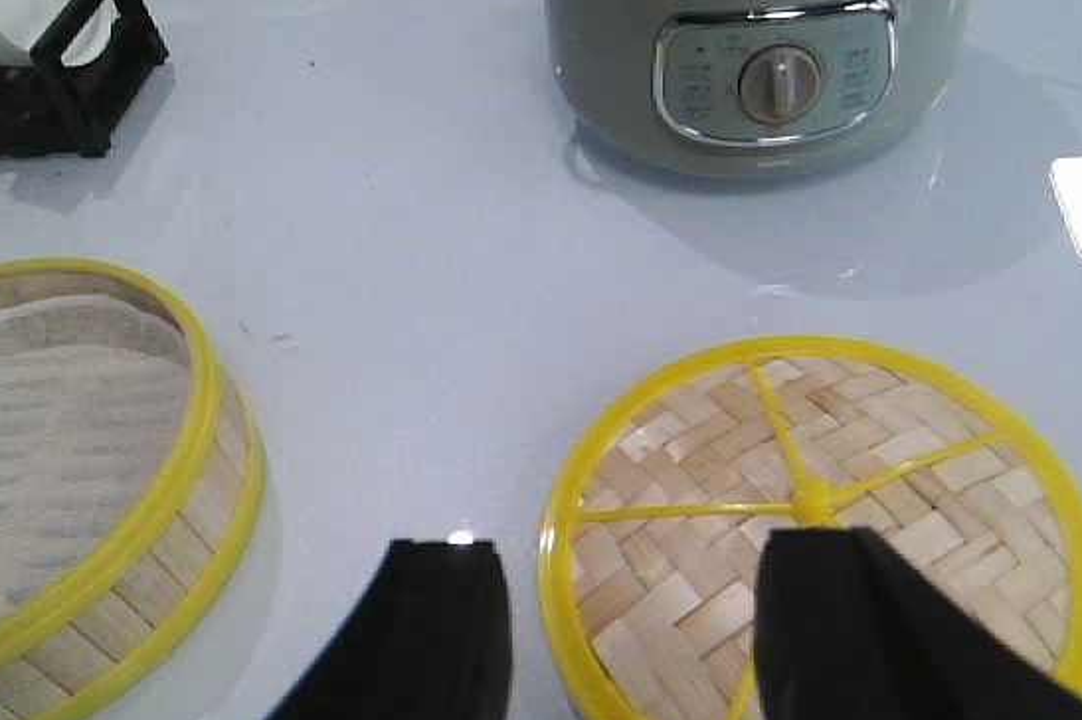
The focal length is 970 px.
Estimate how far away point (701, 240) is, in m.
0.536
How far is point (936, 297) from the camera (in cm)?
49.5
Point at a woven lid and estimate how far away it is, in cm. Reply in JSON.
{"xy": [748, 438], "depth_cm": 40.7}
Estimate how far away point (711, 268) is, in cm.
52.2
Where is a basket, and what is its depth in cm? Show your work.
Location: (121, 438)
Edge pixels: (122, 270), (122, 691)
Span in the image = 691 - 270 = 421 px
Real span ~ 18.9 cm
Depth = focal length * real span / span in the image = 970 * 18.9 / 421 = 43.5 cm
